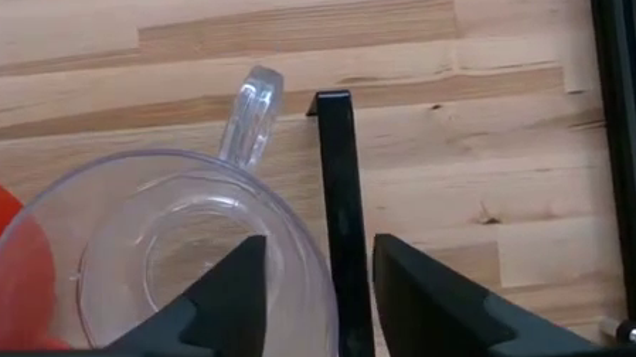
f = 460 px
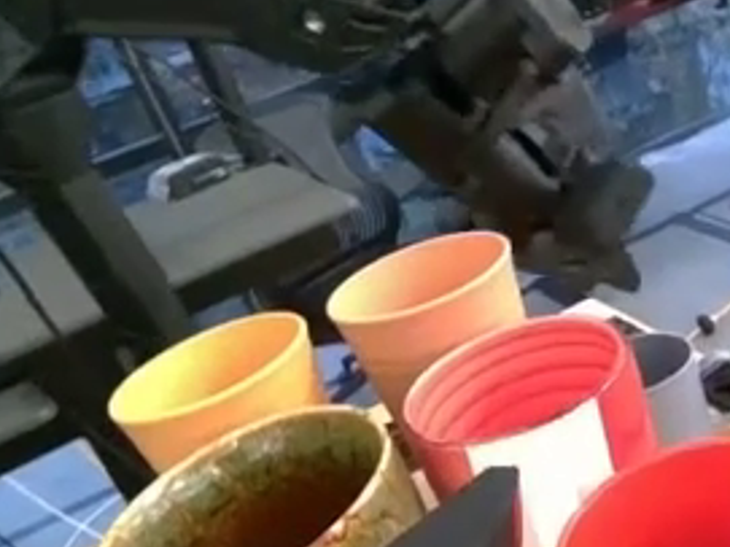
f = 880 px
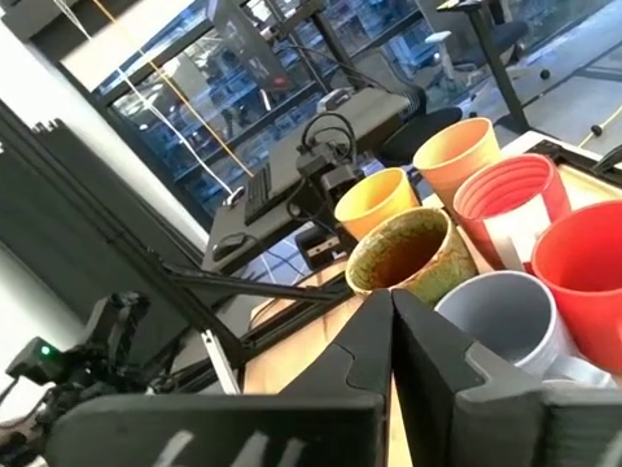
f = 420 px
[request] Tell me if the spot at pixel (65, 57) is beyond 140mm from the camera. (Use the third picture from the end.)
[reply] Yes
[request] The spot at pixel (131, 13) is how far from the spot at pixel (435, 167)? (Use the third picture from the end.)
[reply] Approx. 240mm
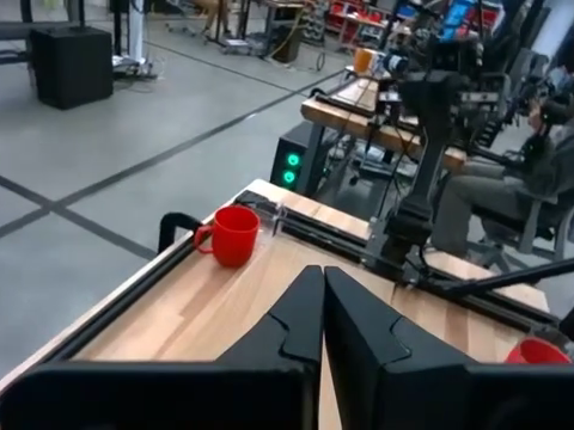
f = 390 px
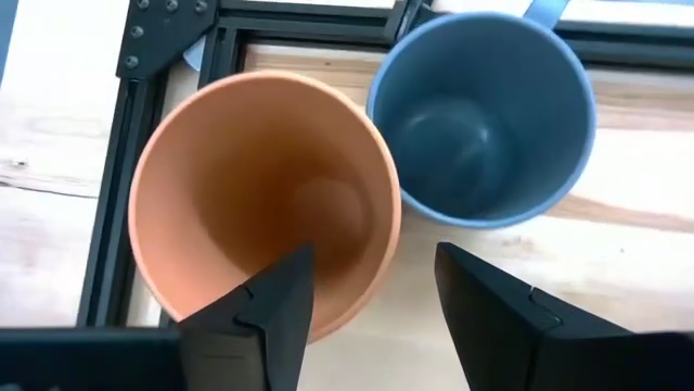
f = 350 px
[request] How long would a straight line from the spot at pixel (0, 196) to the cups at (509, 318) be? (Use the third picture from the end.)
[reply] Approx. 3432mm
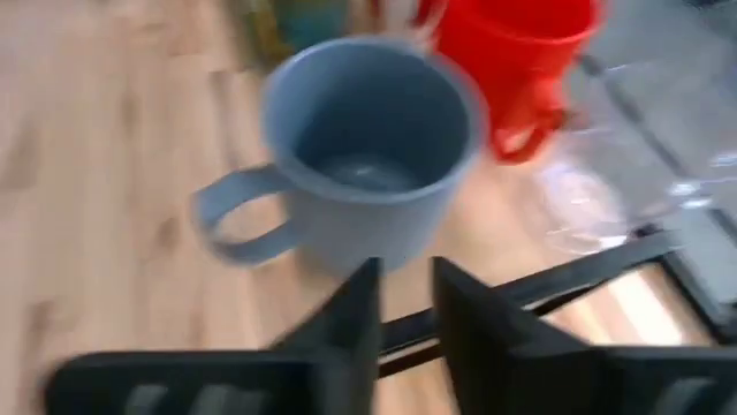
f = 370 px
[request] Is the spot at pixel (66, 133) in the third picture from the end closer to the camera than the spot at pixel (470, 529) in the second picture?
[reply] No
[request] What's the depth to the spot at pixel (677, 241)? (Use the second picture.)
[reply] Approx. 3123mm
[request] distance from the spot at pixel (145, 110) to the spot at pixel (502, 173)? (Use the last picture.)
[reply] Approx. 422mm
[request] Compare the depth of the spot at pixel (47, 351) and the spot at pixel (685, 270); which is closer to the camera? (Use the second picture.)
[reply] The spot at pixel (47, 351)
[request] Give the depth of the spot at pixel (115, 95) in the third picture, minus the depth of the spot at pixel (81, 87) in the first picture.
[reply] 3289mm
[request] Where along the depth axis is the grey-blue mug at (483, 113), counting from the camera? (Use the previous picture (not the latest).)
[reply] Approx. 216mm
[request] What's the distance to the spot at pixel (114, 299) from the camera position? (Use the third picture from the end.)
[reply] Approx. 609mm
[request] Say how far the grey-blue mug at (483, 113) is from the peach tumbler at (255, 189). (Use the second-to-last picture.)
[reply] Approx. 144mm
